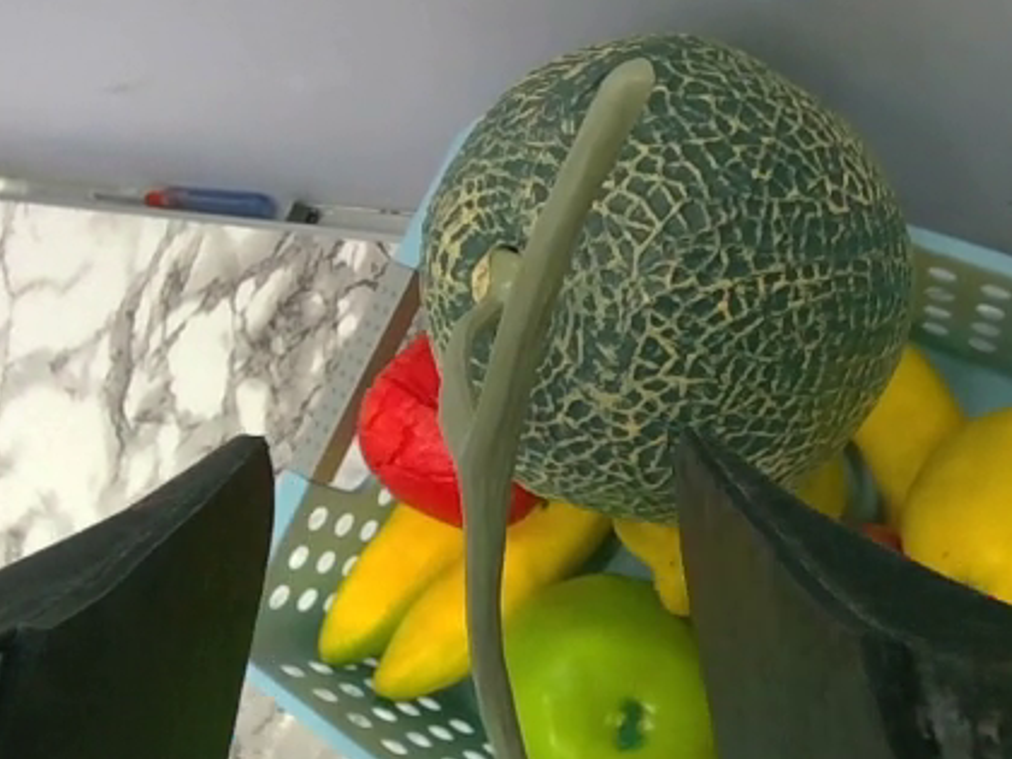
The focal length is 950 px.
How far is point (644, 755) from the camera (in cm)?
26.0
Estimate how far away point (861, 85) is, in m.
0.273
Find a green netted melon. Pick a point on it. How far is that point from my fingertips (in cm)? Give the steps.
Where the fingertips would meet: pixel (474, 460), depth ~ 14.9 cm
Green netted melon: pixel (733, 304), depth ~ 18.4 cm
Ahead = object depth - fingertip depth = 18.4 - 14.9 = 3.5 cm
Right of the fingertips ~ 4.9 cm
Down from the fingertips ~ -2.6 cm
Distance = sqrt(ahead**2 + right**2 + down**2) = sqrt(3.5**2 + 4.9**2 + (-2.6)**2) = 6.6 cm
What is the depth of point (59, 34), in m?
0.380
